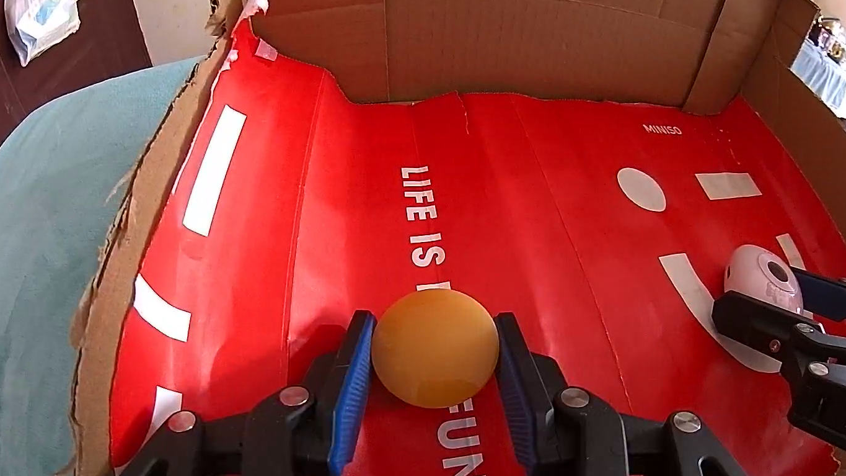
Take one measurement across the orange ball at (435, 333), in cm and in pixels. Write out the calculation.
True size ≈ 3.6 cm
Edge pixels: (435, 288), (435, 408)
Size in pixels = 408 − 288 = 120 px
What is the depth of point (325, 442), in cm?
6.4
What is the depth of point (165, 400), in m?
0.076
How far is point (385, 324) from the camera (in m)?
0.111
